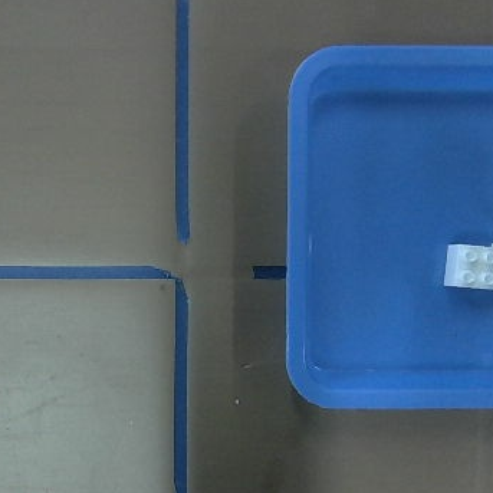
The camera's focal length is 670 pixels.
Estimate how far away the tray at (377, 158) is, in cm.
48.6
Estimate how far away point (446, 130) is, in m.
0.513
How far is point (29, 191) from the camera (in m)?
0.514
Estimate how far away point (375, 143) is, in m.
0.513
